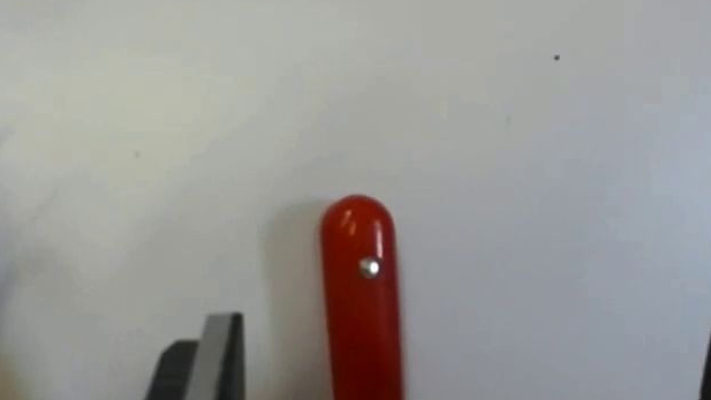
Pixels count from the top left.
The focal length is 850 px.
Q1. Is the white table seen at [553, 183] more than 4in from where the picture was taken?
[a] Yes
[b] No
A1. a

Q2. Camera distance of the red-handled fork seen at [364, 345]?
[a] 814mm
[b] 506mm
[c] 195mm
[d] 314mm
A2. c

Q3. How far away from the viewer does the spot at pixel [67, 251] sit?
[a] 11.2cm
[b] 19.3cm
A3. b

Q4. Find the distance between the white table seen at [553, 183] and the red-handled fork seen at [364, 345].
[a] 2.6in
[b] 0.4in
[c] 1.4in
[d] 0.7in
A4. a

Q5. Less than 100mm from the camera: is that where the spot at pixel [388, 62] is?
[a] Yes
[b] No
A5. b

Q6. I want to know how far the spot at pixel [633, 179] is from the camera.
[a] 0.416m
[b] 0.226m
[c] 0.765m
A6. b

